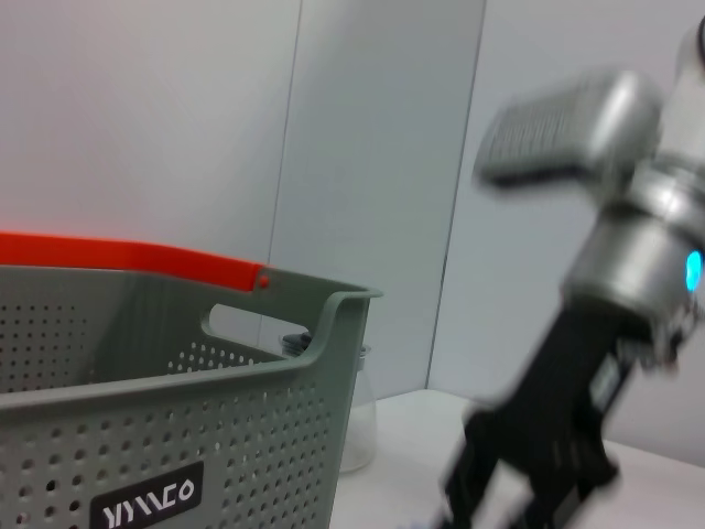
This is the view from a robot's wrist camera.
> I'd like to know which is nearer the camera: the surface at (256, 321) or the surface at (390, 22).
The surface at (256, 321).
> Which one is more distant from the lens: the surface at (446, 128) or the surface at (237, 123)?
The surface at (446, 128).
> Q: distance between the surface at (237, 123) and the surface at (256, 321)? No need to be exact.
20 cm.
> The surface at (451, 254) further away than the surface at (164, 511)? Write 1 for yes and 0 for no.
1
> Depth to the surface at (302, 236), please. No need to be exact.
75 cm.
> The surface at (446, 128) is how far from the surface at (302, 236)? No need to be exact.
35 cm.
